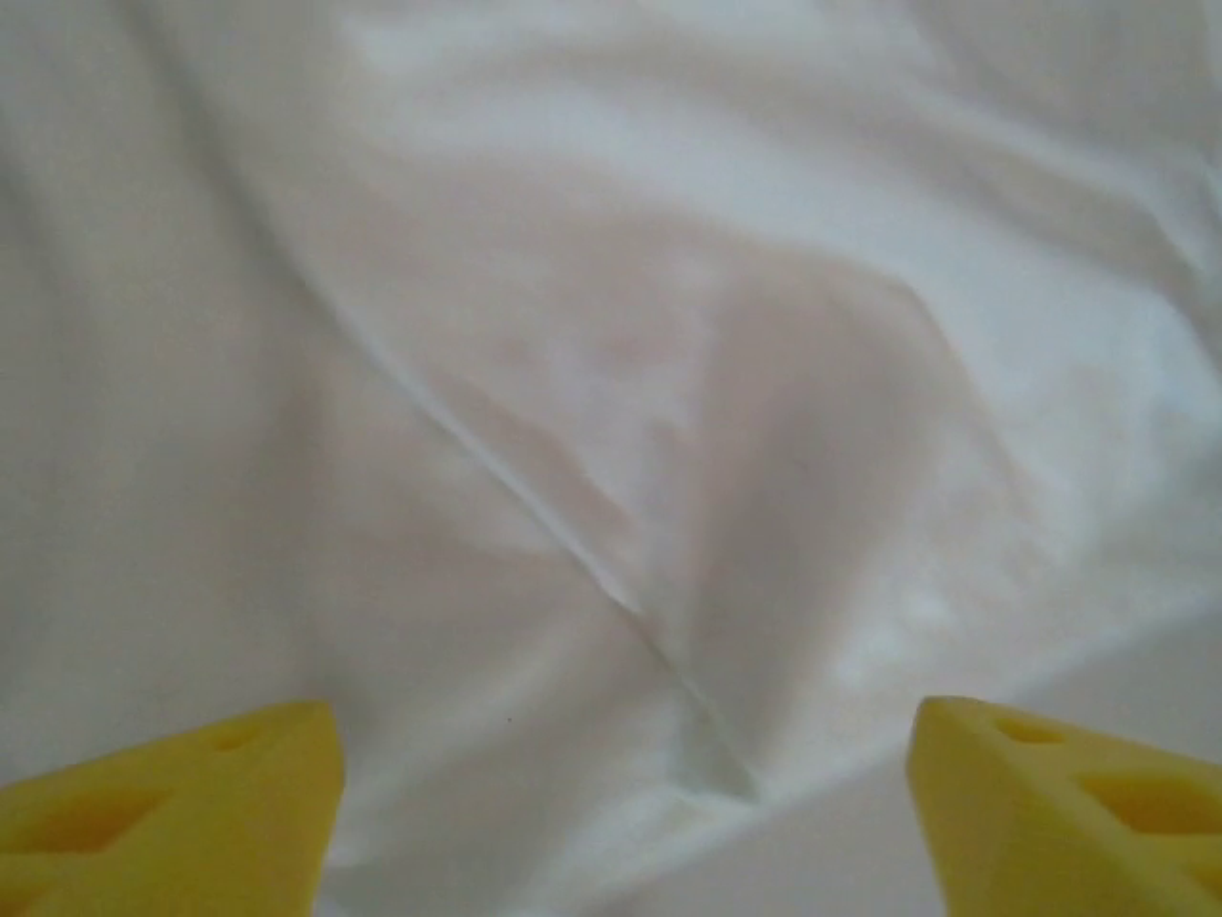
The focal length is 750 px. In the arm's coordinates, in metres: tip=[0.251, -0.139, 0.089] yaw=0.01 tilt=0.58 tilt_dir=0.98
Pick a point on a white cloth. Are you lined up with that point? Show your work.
White cloth: pixel (613, 396)
Where the gripper would land: (508, 627)
Gap right in the picture ~ 0.024 m
Gap up in the picture ~ 0.051 m
Picture right, in the arm's axes = (cos(yaw), sin(yaw)) = (cos(0.01), sin(0.01)) = (1.000, 0.010)
Picture up, in the arm's axes = (-sin(yaw), cos(yaw)) = (-0.010, 1.000)
Move = gap right * picture right + gap up * picture up = 0.024 * (1.000, 0.010) + 0.051 * (-0.010, 1.000) = (0.023, 0.051) m
Target = tip + move = (0.251, -0.139) + (0.023, 0.051) = (0.274, -0.088) m
Length of the move = sqrt(0.023**2 + 0.051**2) = 0.056 m
Lined up (within 0.02 m)? 0.056 >= 0.02, so no
